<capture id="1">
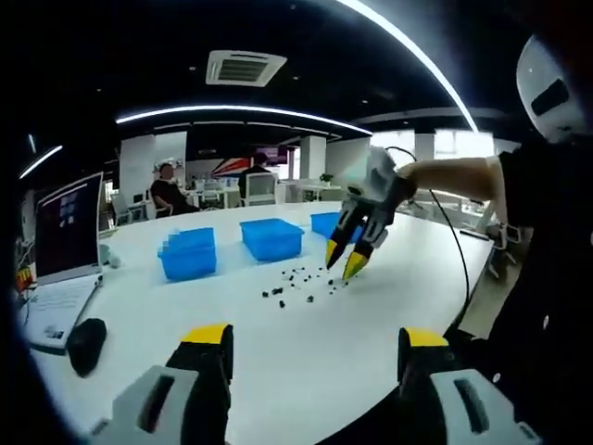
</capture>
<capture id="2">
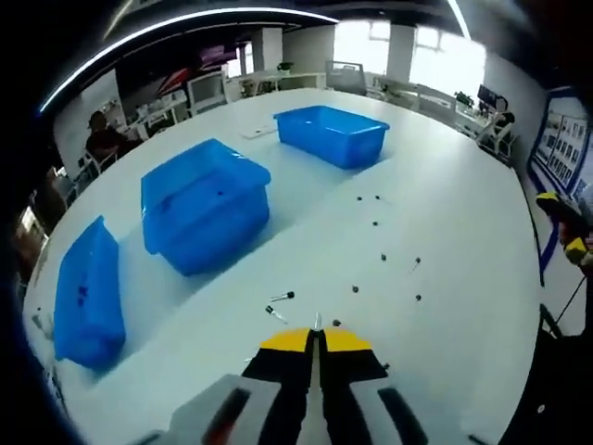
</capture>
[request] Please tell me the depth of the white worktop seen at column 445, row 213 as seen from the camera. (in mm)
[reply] 205 millimetres
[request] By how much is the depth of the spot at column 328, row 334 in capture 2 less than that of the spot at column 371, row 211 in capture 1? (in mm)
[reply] 203 millimetres
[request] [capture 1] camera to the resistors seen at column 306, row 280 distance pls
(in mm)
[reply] 334 millimetres
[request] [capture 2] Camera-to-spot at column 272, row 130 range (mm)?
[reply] 366 millimetres
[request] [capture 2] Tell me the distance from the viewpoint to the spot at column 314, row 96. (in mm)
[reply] 653 millimetres
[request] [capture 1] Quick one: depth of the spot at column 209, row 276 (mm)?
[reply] 327 millimetres
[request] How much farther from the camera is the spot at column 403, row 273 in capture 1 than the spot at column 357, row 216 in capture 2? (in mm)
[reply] 159 millimetres
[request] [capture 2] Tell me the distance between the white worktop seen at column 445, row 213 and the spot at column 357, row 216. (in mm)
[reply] 124 millimetres
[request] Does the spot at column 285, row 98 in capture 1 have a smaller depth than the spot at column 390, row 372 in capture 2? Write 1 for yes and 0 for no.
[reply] 0
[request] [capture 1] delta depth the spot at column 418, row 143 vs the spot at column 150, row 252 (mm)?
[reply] 3580 millimetres
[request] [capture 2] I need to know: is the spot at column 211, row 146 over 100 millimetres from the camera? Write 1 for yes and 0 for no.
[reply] 1
